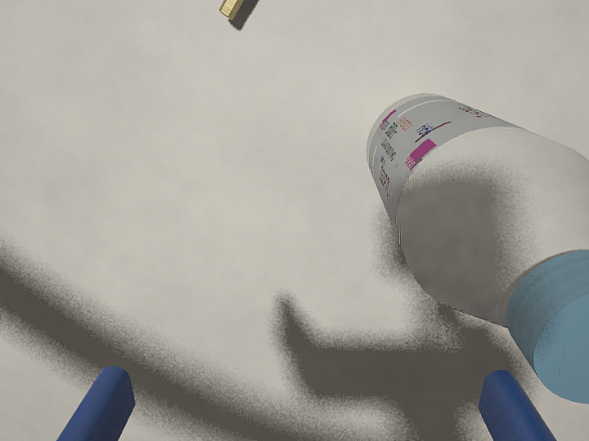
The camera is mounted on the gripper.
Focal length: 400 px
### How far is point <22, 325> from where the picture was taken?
Approximately 0.302 meters.

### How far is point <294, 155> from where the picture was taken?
Approximately 0.238 meters.

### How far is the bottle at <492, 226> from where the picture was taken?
Approximately 0.101 meters.

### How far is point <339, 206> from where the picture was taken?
Approximately 0.249 meters.

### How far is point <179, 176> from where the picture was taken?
Approximately 0.247 meters.

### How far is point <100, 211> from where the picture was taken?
Approximately 0.260 meters.

